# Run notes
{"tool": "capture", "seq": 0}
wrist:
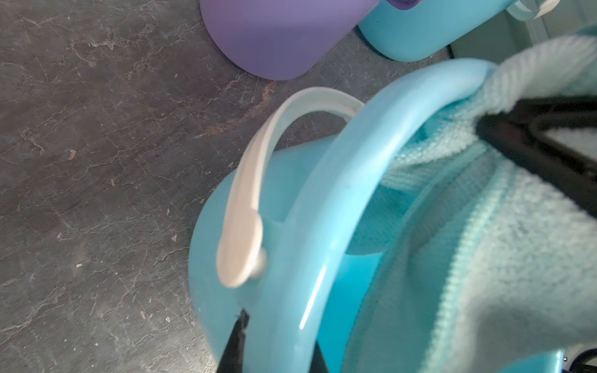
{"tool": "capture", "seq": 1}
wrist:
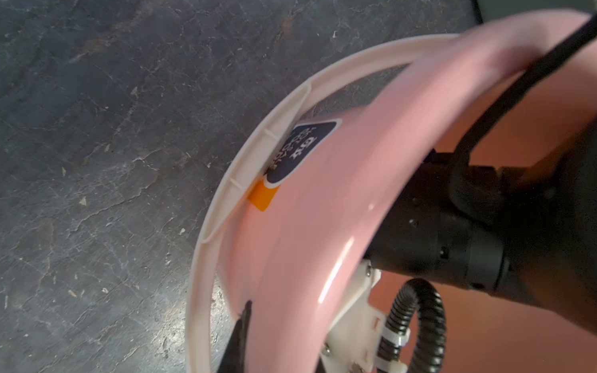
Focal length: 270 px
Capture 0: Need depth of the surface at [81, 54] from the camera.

23.4 centimetres

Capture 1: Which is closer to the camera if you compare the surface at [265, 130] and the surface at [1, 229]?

The surface at [265, 130]

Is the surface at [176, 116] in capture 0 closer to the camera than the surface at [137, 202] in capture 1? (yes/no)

No

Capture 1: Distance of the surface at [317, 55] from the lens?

27.9 centimetres

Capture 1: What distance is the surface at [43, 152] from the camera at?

17.5 centimetres

